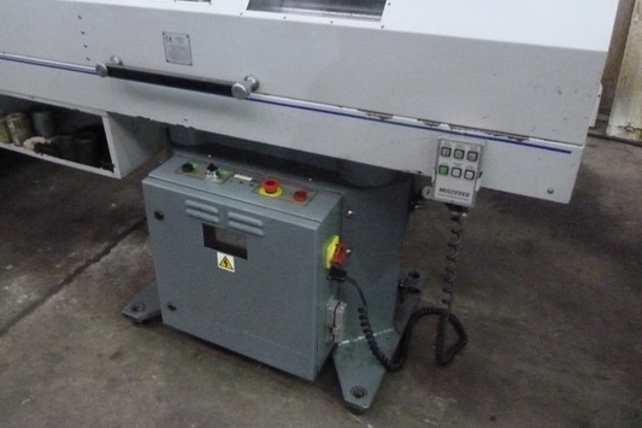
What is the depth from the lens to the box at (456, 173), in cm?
114.7
